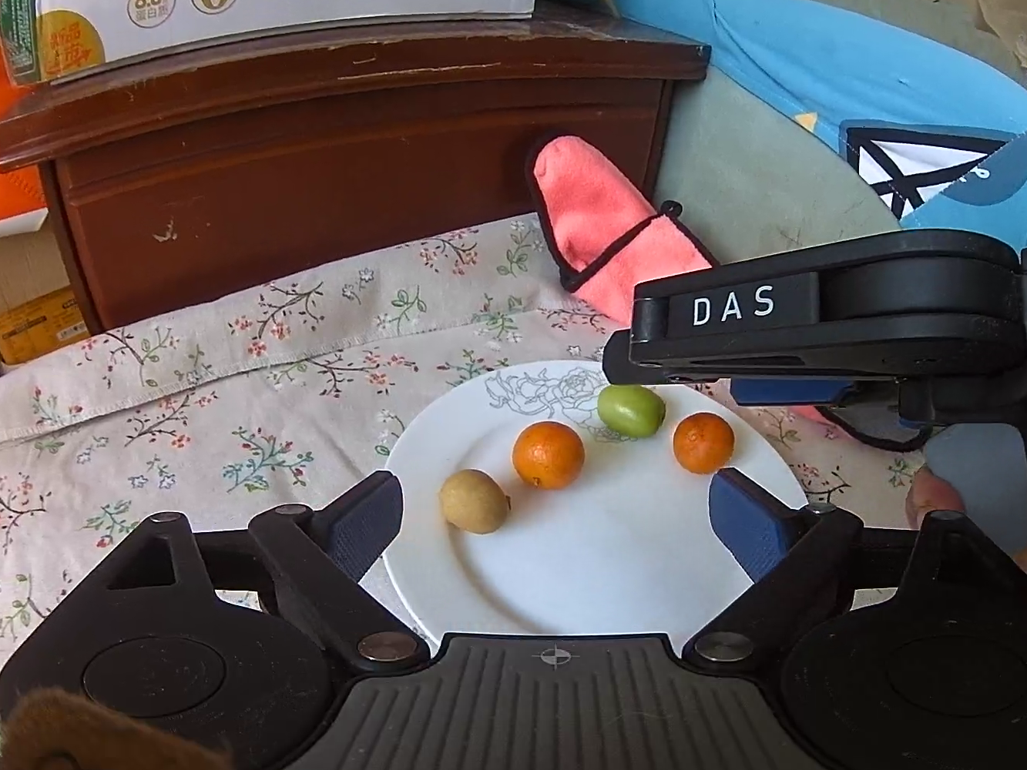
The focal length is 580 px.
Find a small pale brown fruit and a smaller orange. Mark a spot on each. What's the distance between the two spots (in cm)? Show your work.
Small pale brown fruit: at (473, 501), depth ≈ 23.0 cm
Smaller orange: at (550, 456), depth ≈ 25.1 cm
Difference across the image ≈ 3.5 cm
Depth difference = 25.1 − 23.0 = 2.1 cm
Straight-line distance = √(difference across the image² + depth difference²) = √(3.5² + 2.1²) = 4.1 cm
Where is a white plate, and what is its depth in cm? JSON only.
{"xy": [619, 554], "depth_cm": 24.2}
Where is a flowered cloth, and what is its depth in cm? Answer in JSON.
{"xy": [242, 404], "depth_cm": 28.8}
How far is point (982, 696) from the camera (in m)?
0.041
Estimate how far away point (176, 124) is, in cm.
23.7
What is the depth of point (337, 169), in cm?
32.1
